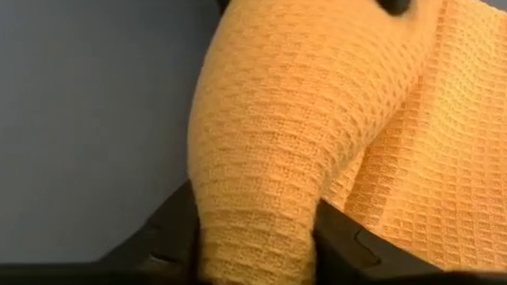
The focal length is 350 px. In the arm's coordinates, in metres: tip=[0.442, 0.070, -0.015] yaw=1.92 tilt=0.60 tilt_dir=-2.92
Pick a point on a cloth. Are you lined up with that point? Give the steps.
Cloth: at (373, 111)
Where the gripper would land if it went straight down: (246, 192)
Error right in the image ≈ 0.029 m
Error up in the image ≈ 0.019 m
Image right, in the arm's axes = (cos(yaw), sin(yaw)) = (cos(1.92), sin(1.92)) = (-0.342, 0.940)
Image up, in the arm's axes = (-sin(yaw), cos(yaw)) = (-0.940, -0.342)
Move = error right · image right + error up · image up = 0.029 · (-0.342, 0.940) + 0.019 · (-0.940, -0.342) = (-0.028, 0.021) m
Goal = tip + move = (0.442, 0.070) + (-0.028, 0.021) = (0.414, 0.091) m
Length of the move = √((-0.028)² + 0.021²) = 0.035 m
Lined up (within 0.02 m)? 0.035 ≥ 0.02, so no
